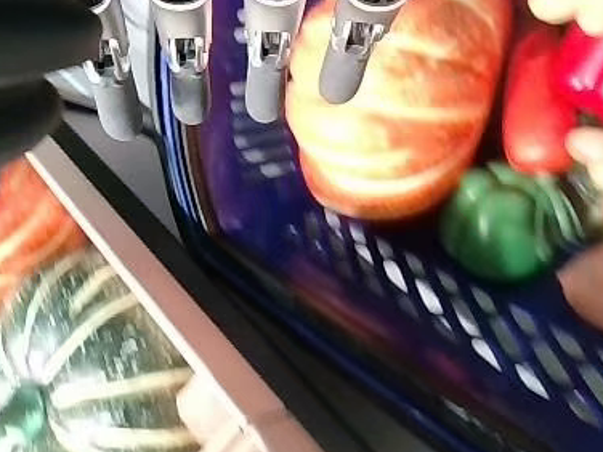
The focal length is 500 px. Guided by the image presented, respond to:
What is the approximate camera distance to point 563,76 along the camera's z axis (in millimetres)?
312

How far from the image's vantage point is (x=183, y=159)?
368mm

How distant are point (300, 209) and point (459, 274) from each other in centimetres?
13.4

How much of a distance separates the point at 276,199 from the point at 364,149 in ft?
0.37

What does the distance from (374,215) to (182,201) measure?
0.470 ft

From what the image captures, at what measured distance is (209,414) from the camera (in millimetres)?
313

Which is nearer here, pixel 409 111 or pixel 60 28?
pixel 60 28

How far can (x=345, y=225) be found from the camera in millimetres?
424

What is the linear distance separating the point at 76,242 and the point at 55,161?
69mm

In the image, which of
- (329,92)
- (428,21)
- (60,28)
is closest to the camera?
(60,28)

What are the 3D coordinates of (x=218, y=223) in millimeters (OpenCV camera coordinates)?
(-66, -2, 396)

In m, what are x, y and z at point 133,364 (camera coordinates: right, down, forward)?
(-0.115, 0.096, 0.334)

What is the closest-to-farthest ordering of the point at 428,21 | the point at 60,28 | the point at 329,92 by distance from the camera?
1. the point at 60,28
2. the point at 329,92
3. the point at 428,21

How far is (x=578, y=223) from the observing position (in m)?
0.36

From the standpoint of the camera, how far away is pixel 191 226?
382mm

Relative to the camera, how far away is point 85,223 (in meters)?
0.35

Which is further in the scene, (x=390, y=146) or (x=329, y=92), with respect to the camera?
(x=390, y=146)

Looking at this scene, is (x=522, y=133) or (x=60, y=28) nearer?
(x=60, y=28)

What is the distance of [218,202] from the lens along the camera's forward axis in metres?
0.40

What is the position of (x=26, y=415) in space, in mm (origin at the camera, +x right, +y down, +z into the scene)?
(-206, 143, 355)

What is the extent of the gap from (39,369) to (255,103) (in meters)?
0.29

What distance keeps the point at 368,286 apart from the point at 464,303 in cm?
6.7

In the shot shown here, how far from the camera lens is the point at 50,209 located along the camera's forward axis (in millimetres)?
377
